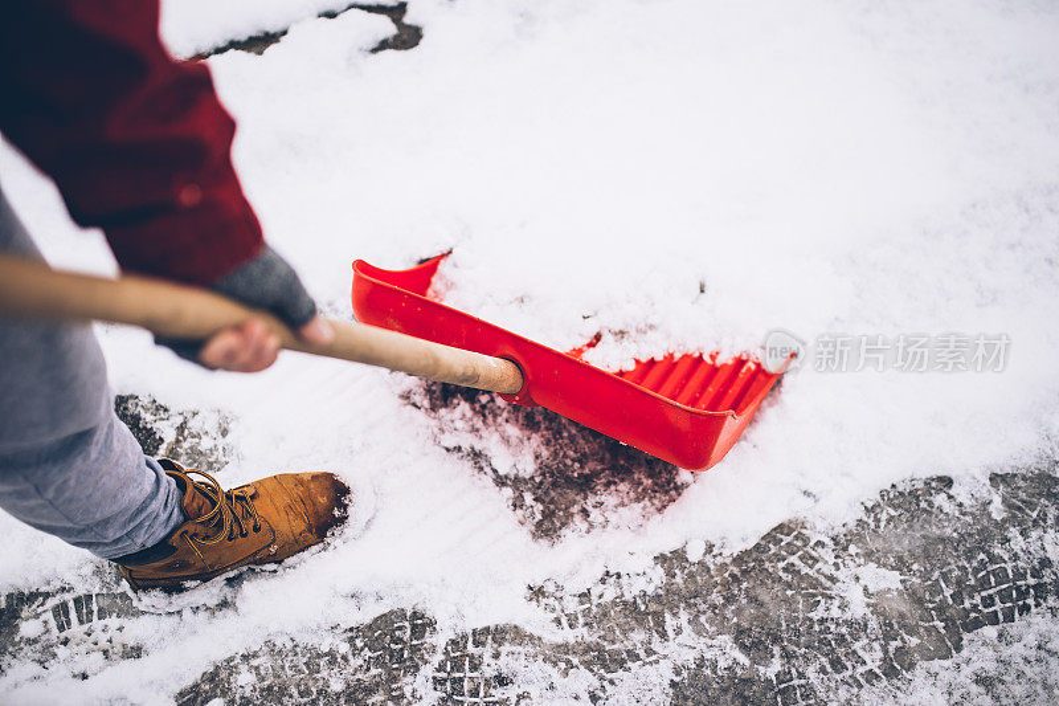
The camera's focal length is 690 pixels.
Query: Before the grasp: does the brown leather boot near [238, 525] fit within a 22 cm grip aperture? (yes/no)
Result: Yes
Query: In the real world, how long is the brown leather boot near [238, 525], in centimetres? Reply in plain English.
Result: The estimate for the length of the brown leather boot near [238, 525] is 27.0 cm.
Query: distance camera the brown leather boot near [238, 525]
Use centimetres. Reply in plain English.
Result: The z-distance from the camera to the brown leather boot near [238, 525] is 77.5 cm.
